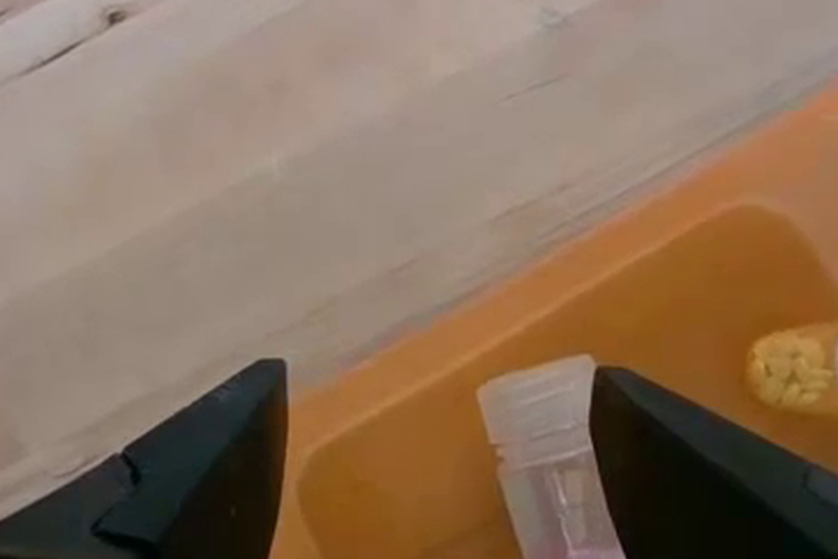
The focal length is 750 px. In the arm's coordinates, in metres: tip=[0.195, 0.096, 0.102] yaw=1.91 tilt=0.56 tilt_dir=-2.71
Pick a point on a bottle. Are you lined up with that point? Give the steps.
Bottle: pixel (539, 398)
Where the gripper would land: (440, 419)
Error right in the picture: about 0.025 m
Error up in the picture: about 0.005 m
Picture right, in the arm's axes = (cos(yaw), sin(yaw)) = (cos(1.91), sin(1.91)) = (-0.333, 0.943)
Picture up, in the arm's axes = (-sin(yaw), cos(yaw)) = (-0.943, -0.333)
Move = error right * picture right + error up * picture up = 0.025 * (-0.333, 0.943) + 0.005 * (-0.943, -0.333) = (-0.013, 0.022) m
New position = tip + move = (0.195, 0.096) + (-0.013, 0.022) = (0.182, 0.118) m
Length of the move = sqrt((-0.013)^2 + 0.022^2) = 0.026 m
Lined up (within 0.02 m)? 0.026 >= 0.02, so no
